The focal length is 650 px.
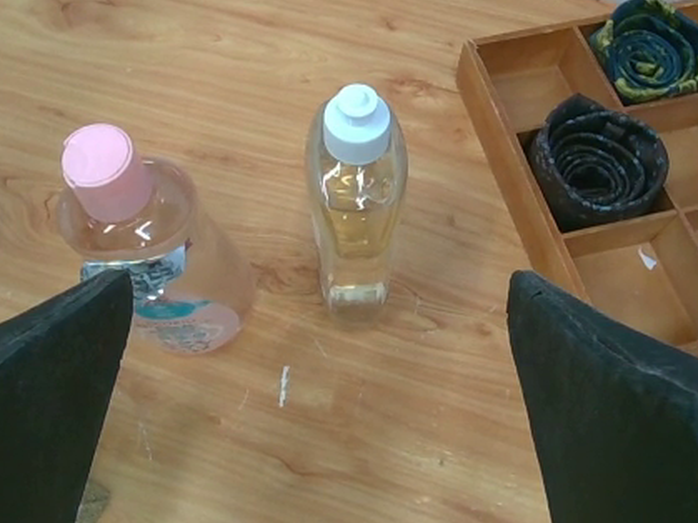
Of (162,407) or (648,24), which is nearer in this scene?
(162,407)

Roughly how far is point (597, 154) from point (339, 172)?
23.0 cm

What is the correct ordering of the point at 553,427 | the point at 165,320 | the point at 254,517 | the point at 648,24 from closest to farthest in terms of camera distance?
the point at 553,427
the point at 165,320
the point at 254,517
the point at 648,24

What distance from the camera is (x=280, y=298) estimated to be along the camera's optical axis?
447mm

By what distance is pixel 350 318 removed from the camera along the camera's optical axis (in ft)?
1.399

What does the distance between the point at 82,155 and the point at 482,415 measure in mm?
285

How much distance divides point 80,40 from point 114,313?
1.580ft

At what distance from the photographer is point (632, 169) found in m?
0.433

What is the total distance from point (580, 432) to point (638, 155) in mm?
375

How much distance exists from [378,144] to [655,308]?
0.258 meters

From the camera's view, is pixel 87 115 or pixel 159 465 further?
pixel 87 115

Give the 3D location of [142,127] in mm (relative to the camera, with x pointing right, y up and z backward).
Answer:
(-164, 106, -504)

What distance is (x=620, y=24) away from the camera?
471 mm

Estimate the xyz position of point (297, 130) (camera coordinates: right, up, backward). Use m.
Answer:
(-0.041, 0.103, -0.503)

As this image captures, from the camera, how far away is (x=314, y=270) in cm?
45.6

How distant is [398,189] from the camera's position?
0.311 meters

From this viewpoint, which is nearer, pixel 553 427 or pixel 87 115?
pixel 553 427

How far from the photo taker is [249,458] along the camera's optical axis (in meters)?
0.405

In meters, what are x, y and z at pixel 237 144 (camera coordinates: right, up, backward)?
(-0.087, 0.091, -0.498)

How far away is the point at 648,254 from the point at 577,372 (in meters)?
0.390

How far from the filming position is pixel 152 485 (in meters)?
0.399

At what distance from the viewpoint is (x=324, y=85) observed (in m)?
0.521

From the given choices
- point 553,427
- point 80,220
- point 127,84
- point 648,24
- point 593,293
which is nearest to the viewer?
point 553,427
